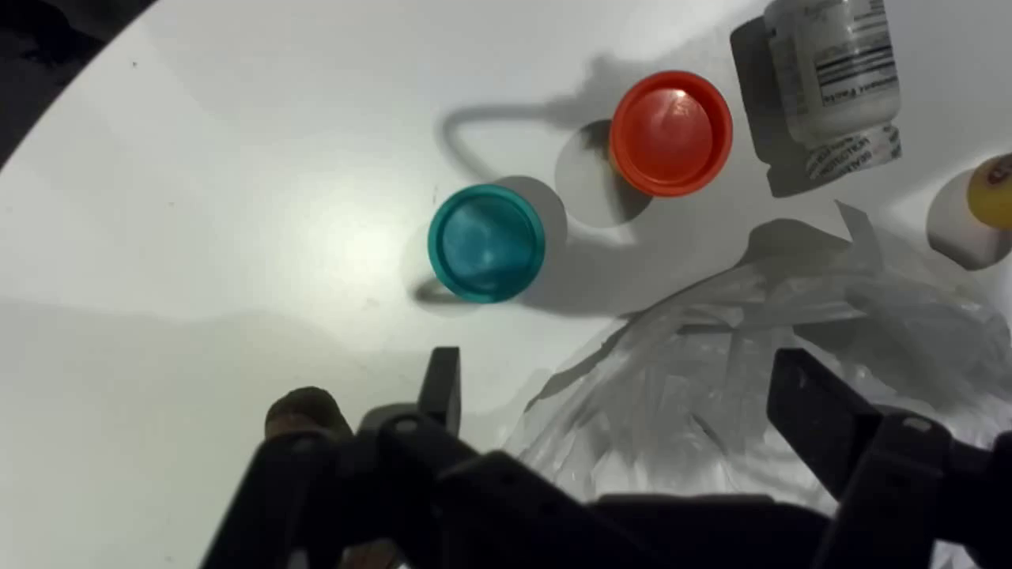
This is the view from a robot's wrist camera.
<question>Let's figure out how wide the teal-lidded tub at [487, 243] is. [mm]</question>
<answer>Close to 51 mm.</answer>
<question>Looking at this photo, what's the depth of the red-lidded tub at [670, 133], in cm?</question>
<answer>About 24.8 cm.</answer>
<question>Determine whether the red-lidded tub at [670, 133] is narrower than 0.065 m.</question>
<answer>yes</answer>
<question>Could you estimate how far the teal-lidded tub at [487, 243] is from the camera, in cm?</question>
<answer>I'd say 25.2 cm.</answer>
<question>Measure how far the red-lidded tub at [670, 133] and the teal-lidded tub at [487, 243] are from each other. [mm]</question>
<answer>Roughly 92 mm.</answer>
